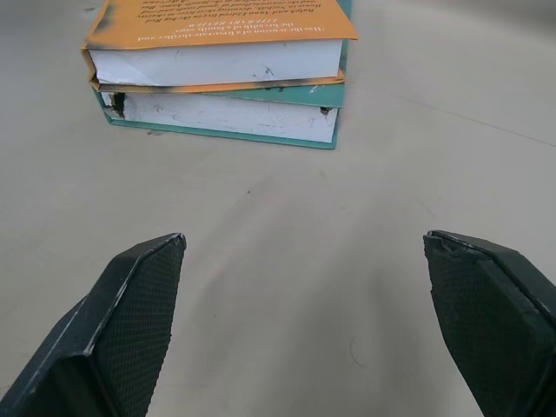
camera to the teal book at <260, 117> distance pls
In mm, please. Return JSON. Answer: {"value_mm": 216}
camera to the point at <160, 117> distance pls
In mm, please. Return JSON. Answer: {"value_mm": 229}
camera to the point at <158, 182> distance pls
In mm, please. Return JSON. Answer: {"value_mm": 200}
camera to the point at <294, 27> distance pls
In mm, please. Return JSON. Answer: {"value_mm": 202}
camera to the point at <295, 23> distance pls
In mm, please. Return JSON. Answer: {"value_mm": 205}
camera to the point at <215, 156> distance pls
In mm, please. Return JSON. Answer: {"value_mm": 214}
